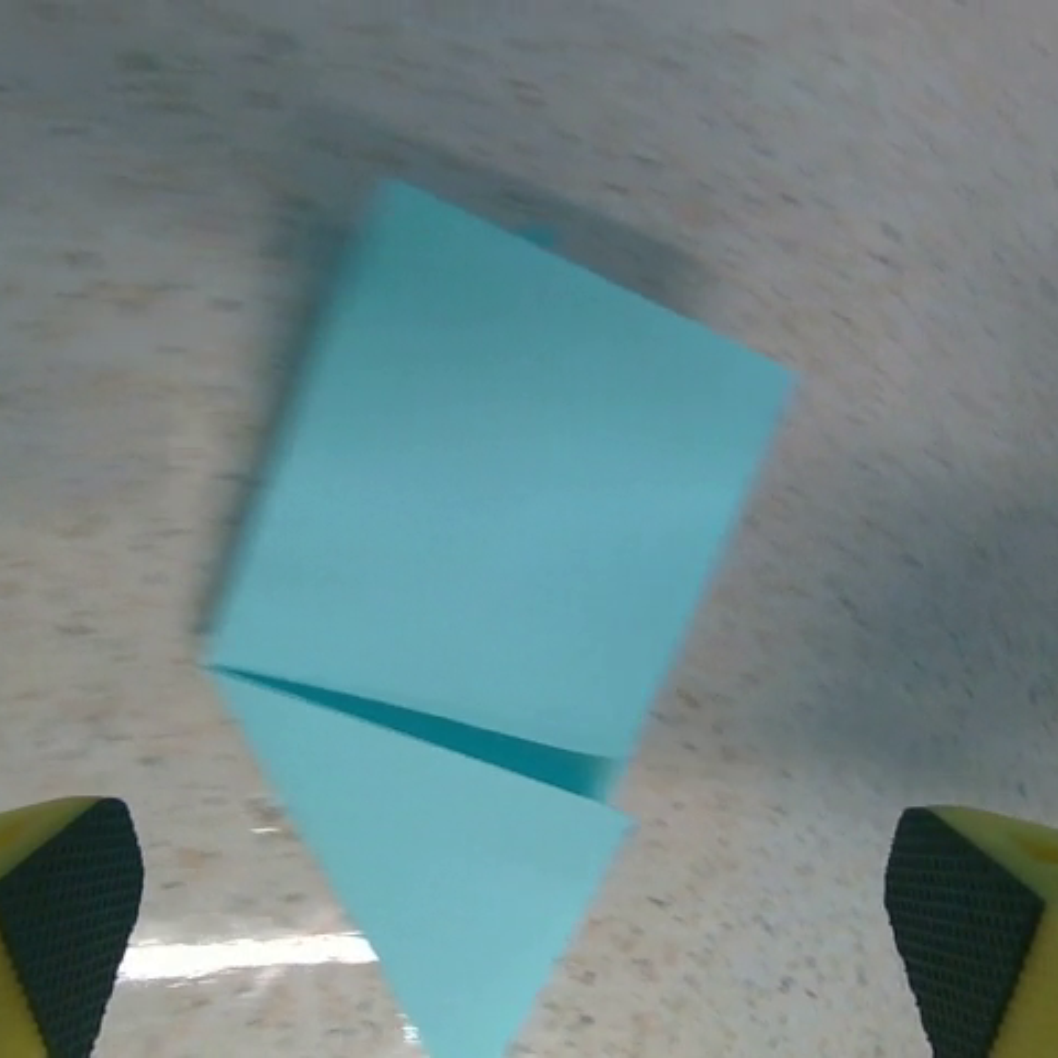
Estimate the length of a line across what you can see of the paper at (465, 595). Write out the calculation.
True size ≈ 14.1 cm
Opposite edges: (348, 906), (586, 275)
Size in the image = √((586 - 348)² + (906 - 275)²) = 674 px
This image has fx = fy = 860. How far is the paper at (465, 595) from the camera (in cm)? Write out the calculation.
Depth = focal length · true size / size in the image = 860 · 14.1 / 674 = 18.0 cm
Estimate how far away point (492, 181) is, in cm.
18.8
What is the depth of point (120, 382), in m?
0.161
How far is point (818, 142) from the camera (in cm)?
22.6
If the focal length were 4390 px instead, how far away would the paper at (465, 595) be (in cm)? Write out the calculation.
Depth = focal length · true size / size in the image = 4390 · 14.1 / 674 = 91.8 cm
